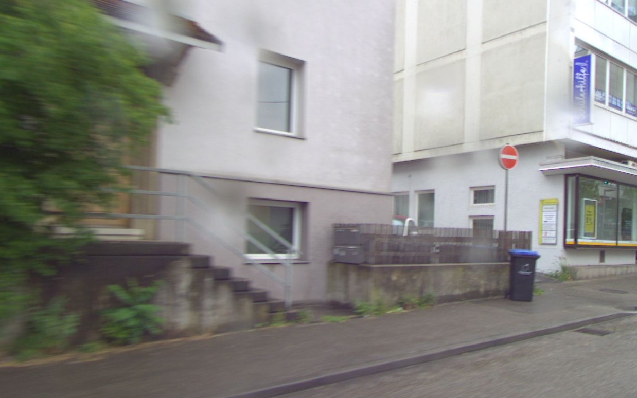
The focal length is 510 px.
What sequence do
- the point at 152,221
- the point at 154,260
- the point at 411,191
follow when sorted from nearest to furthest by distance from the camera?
the point at 154,260, the point at 152,221, the point at 411,191

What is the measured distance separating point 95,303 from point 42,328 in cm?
62

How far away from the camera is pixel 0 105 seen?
191 inches

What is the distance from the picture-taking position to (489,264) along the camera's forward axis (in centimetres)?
1075

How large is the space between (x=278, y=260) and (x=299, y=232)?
92 cm

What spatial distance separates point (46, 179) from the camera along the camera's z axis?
5258 mm

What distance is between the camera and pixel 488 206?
701 inches

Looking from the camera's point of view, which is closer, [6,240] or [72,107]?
[72,107]

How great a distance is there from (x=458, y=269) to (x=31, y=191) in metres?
7.63

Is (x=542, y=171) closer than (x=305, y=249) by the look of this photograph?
No

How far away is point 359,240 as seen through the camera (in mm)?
9132

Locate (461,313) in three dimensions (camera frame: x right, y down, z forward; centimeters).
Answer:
(250, 192, 863)

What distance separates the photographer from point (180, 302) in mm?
6840

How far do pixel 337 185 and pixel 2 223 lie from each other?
19.6 ft

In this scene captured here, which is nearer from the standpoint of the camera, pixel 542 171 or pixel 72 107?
pixel 72 107

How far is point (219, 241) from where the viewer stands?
8683 millimetres

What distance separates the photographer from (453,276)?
10.1 metres

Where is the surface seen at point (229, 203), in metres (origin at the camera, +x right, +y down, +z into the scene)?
(-1.49, 0.09, 8.81)

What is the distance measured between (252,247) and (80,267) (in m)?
3.67

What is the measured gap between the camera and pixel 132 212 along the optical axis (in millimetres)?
8224

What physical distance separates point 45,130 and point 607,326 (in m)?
8.50

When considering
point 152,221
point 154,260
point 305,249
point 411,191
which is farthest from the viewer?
point 411,191

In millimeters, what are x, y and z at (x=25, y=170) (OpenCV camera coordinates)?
(-3033, -272, 5611)
